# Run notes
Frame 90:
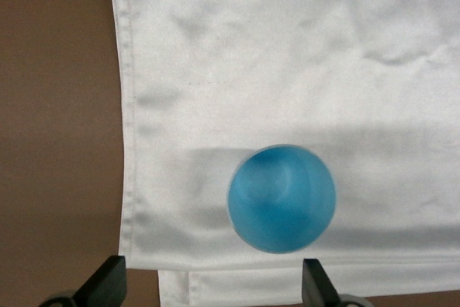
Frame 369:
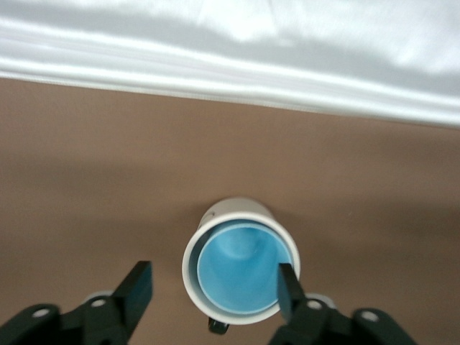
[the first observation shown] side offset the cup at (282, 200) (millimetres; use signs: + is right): +56
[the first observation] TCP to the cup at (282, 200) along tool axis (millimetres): 121
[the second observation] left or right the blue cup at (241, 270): right
